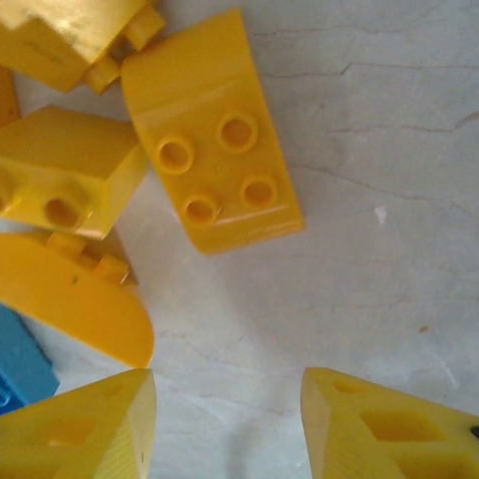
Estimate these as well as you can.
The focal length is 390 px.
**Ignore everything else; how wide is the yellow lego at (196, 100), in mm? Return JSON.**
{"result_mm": 30}

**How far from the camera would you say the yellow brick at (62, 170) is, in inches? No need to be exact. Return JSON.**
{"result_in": 3}

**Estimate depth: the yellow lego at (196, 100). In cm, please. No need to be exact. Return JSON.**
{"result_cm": 9}

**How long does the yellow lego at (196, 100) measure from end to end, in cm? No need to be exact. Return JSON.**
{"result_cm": 6}

